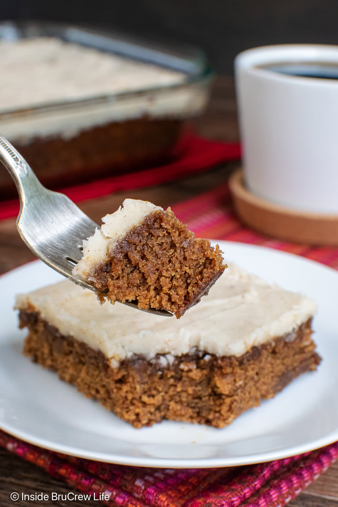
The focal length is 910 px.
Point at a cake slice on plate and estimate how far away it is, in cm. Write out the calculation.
Position in the image: (173, 351)
Endpoints: (26, 346), (315, 351)
Size in the image = √((315 − 26)² + (351 − 346)²) = 289 px
Actual size ≈ 9.0 cm
Depth = focal length × actual size ÷ size in the image = 910 × 9.0 ÷ 289 = 28.3 cm
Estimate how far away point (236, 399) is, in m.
0.28
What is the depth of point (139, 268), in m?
0.26
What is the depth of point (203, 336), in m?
0.27
